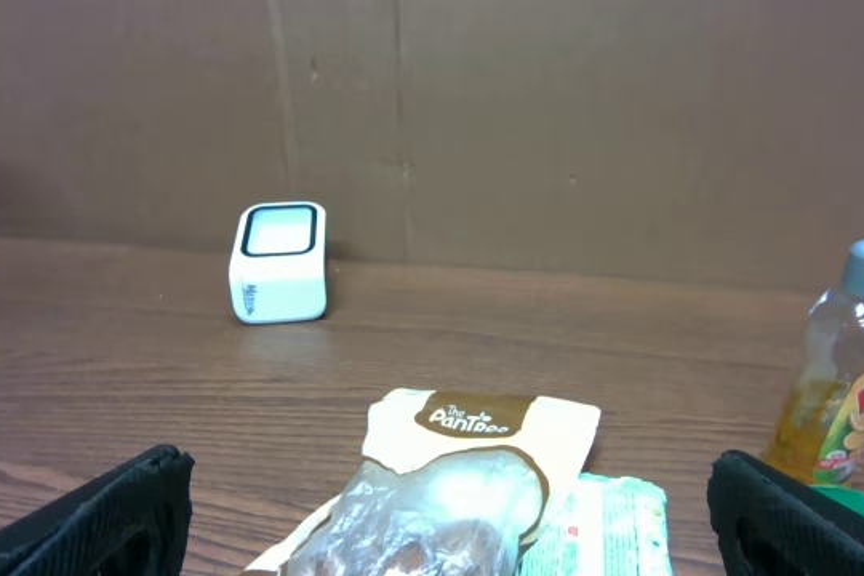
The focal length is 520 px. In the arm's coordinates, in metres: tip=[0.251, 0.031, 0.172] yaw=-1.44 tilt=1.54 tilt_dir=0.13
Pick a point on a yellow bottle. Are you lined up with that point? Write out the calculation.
Yellow bottle: at (863, 317)
Spot straight below the gripper: below the image
Error right in the image ~ 0.205 m
Error up in the image ~ 0.163 m
Image right, in the arm's axes = (cos(yaw), sin(yaw)) = (cos(-1.44), sin(-1.44)) = (0.130, -0.991)
Image up, in the arm's axes = (-sin(yaw), cos(yaw)) = (0.991, 0.130)
Move = error right * image right + error up * image up = 0.205 * (0.130, -0.991) + 0.163 * (0.991, 0.130) = (0.188, -0.182) m
Goal = tip + move = (0.251, 0.031) + (0.188, -0.182) = (0.439, -0.151) m
Length of the move = sqrt(0.188**2 + (-0.182)**2) = 0.262 m
Lined up (within 0.02 m)? 0.262 >= 0.02, so no
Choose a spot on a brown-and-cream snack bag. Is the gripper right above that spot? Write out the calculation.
Brown-and-cream snack bag: at (461, 482)
Spot straight below the gripper: below the image
Error right in the image ~ -0.001 m
Error up in the image ~ 0.131 m
Image right, in the arm's axes = (cos(yaw), sin(yaw)) = (cos(-1.44), sin(-1.44)) = (0.130, -0.991)
Image up, in the arm's axes = (-sin(yaw), cos(yaw)) = (0.991, 0.130)
Move = error right * image right + error up * image up = -0.001 * (0.130, -0.991) + 0.131 * (0.991, 0.130) = (0.130, 0.018) m
Goal = tip + move = (0.251, 0.031) + (0.130, 0.018) = (0.381, 0.049) m
Length of the move = sqrt(0.130**2 + 0.018**2) = 0.131 m
Lined up (within 0.02 m)? 0.131 >= 0.02, so no
